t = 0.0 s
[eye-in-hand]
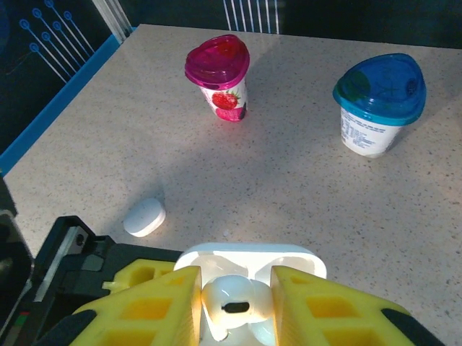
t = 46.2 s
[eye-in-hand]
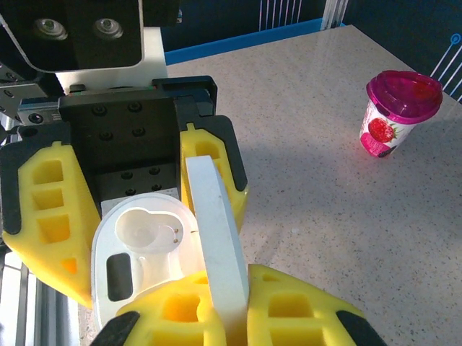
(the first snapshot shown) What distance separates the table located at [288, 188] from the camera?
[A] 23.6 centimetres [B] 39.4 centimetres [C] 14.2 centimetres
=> [B]
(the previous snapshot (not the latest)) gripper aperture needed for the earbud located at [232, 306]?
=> 2.2 centimetres
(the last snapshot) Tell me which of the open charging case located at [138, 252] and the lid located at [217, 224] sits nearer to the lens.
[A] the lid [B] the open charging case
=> [A]
